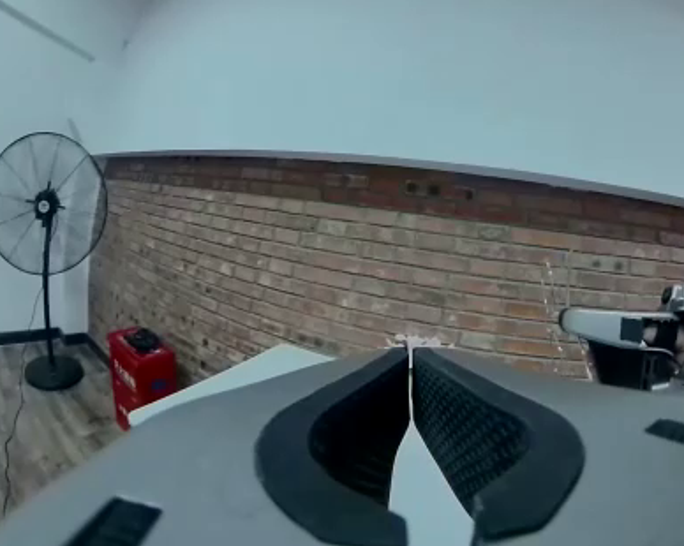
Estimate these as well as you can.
So how far away from us is the spot at (522, 191) in this picture? Reply in plain English.

Depth: 0.684m.

Okay, how far behind the spot at (496, 235) does the spot at (279, 342) sit? Reply in plain English.

That's about 0.321m.

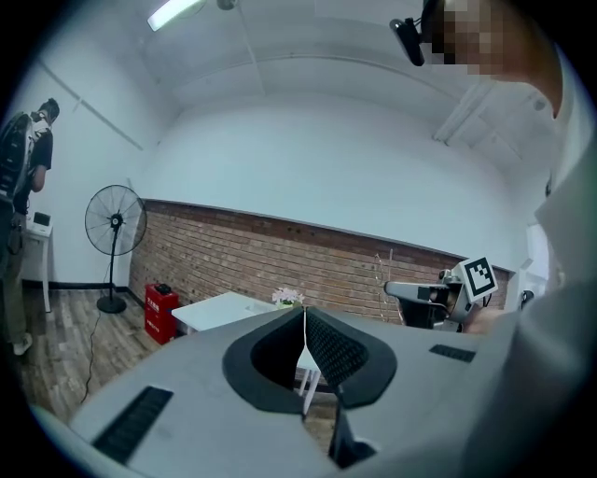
So how far away from us is the spot at (410, 342) in this picture? Reply in plain English.

Depth: 0.049m.

Okay, how far behind the spot at (234, 330) does the spot at (302, 260) sit? Reply in plain English.

That's about 1.033m.

